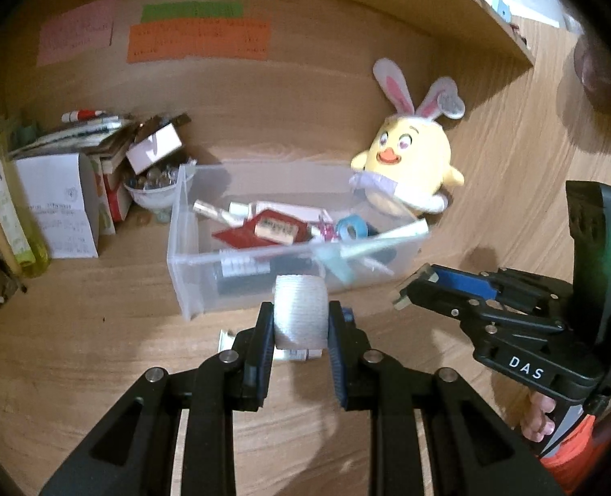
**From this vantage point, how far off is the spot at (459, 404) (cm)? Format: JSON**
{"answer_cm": 5.0}

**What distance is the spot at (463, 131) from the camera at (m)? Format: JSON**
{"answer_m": 0.338}

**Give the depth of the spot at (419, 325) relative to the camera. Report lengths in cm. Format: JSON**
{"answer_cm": 24.8}

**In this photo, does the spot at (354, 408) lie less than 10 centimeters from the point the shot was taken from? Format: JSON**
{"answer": true}

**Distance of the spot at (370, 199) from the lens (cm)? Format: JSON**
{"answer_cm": 34.7}

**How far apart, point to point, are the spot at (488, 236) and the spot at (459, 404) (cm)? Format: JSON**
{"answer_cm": 38.5}

